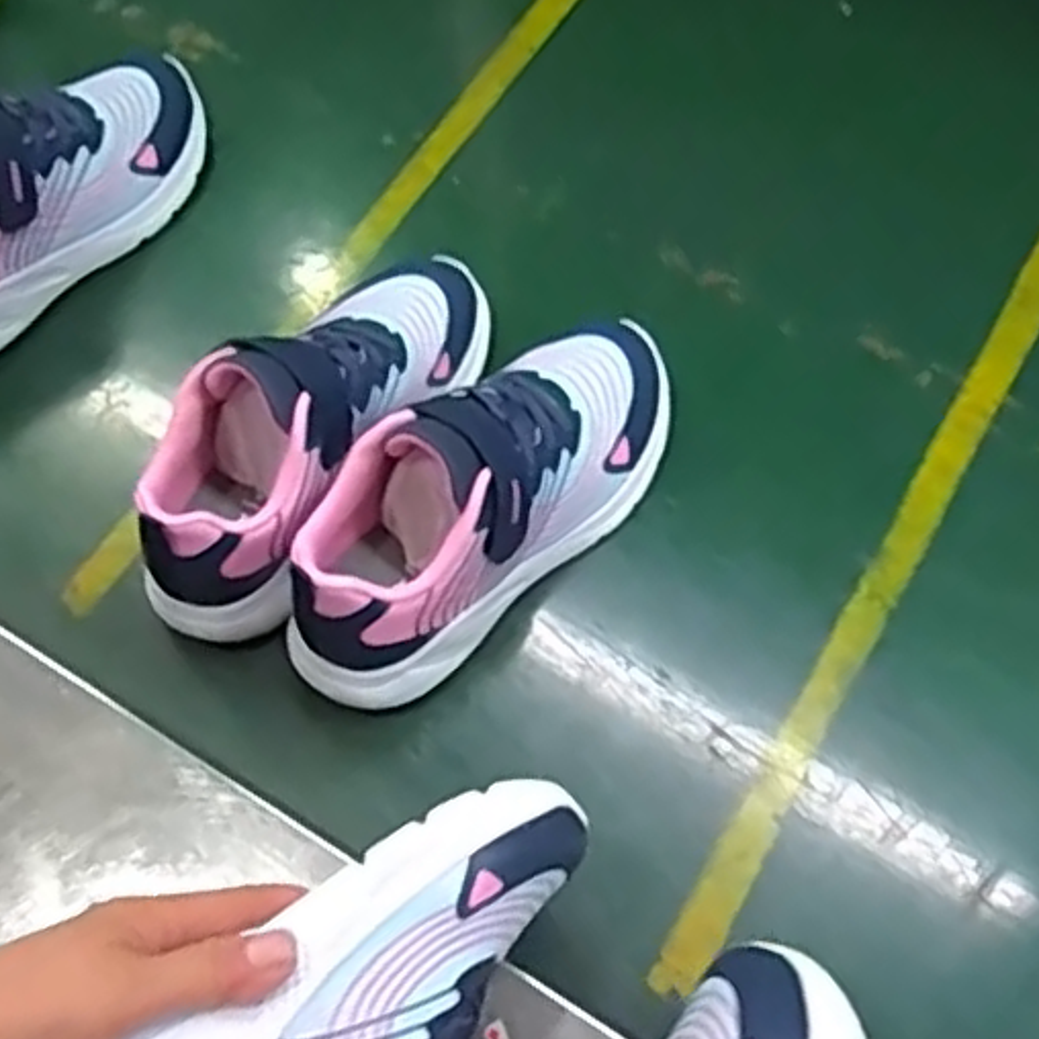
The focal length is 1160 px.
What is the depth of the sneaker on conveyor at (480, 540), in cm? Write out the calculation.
Edges: (290, 661), (653, 339)
Physical size across the view ≈ 23.6 cm
Size in the image = √((653 − 290)² + (661 − 339)²) = 485 px
Depth = focal length × physical size ÷ size in the image = 1160 × 23.6 ÷ 485 = 56.4 cm
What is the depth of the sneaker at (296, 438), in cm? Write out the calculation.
Edges: (450, 258), (161, 621)
Physical size across the view ≈ 23.6 cm
Size in the image = √((450 − 161)² + (621 − 258)²) = 464 px
Depth = focal length × physical size ÷ size in the image = 1160 × 23.6 ÷ 464 = 59.0 cm
